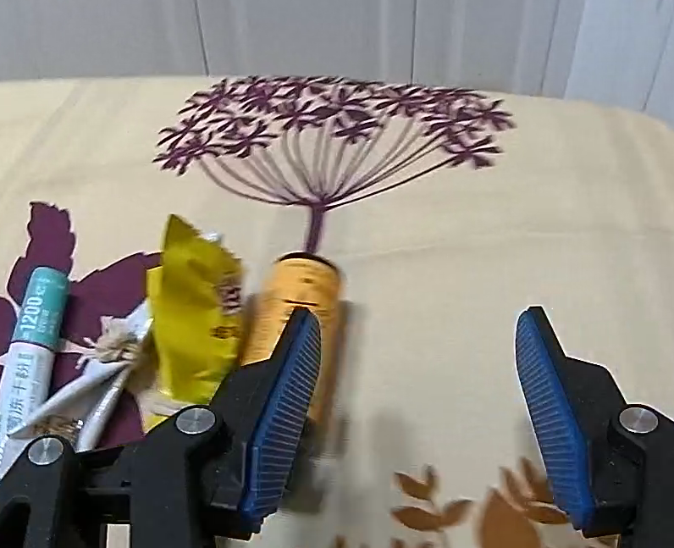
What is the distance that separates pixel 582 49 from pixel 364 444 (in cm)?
105.7

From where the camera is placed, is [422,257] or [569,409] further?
[422,257]

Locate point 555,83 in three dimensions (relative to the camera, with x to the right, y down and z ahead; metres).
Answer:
(0.486, -0.423, 1.043)

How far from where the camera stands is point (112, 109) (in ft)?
0.892

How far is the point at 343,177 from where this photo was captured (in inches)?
8.65

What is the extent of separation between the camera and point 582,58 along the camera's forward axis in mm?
941

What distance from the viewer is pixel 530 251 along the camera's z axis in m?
0.186

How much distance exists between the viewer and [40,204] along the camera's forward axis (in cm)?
22.4

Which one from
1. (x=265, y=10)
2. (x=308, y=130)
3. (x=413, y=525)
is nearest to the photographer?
(x=413, y=525)

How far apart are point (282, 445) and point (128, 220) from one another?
0.510 feet

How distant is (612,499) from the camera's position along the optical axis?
6.4 centimetres

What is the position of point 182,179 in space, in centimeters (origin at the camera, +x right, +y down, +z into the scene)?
(-7.1, -4.1, 22.7)

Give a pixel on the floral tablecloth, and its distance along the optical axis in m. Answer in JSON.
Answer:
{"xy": [502, 187], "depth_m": 0.208}

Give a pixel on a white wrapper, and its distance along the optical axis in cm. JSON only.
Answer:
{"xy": [96, 382], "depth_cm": 14.9}

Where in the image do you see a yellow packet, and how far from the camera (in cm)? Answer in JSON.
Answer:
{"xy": [193, 323], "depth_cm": 15.1}

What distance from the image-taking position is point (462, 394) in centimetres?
15.4

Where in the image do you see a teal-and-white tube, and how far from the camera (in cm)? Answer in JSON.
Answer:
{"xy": [24, 365], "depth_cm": 15.7}

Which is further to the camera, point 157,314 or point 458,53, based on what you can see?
point 458,53

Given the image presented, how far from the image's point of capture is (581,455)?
7.2 centimetres

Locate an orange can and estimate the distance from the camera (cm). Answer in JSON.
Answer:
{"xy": [302, 282], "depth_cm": 15.9}

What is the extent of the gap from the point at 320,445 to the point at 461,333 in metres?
0.059

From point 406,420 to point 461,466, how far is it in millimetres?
21
